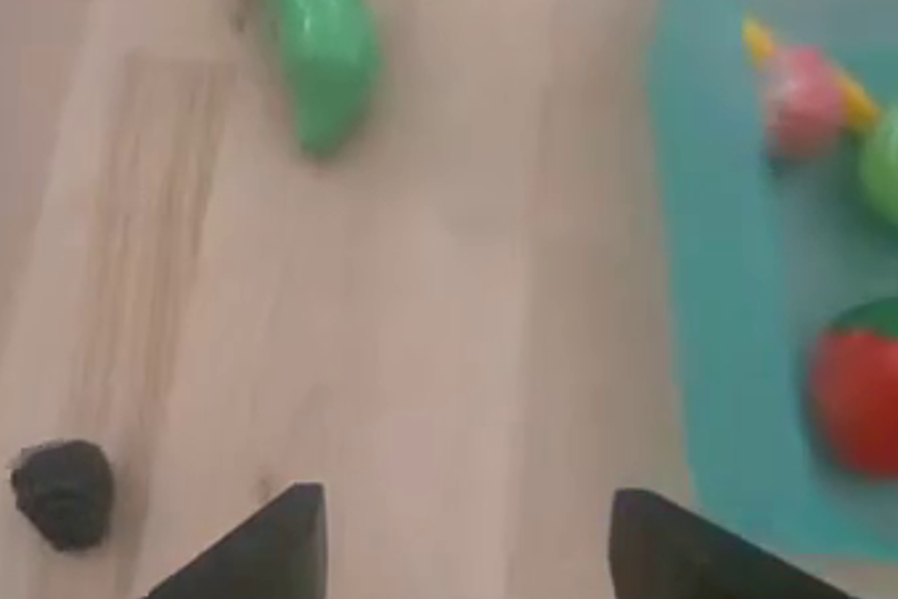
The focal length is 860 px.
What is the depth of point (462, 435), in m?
0.23
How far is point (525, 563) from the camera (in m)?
0.22
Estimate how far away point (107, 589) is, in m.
0.21
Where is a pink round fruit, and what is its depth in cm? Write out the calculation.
Location: (806, 115)
Opposite edges: (795, 45), (810, 155)
Span in the image = √((810 − 795)² + (155 − 45)²) = 111 px
True span ≈ 3.2 cm
Distance from the camera = focal length × true span ÷ span in the image = 860 × 3.2 ÷ 111 = 24.8 cm
